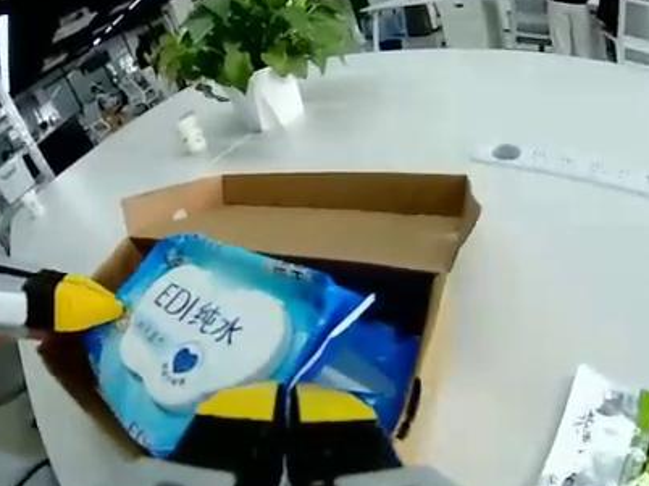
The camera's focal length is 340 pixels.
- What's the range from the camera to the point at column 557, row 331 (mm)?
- 209 mm
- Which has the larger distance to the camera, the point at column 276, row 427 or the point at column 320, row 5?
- The point at column 320, row 5
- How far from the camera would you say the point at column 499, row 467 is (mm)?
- 157 mm
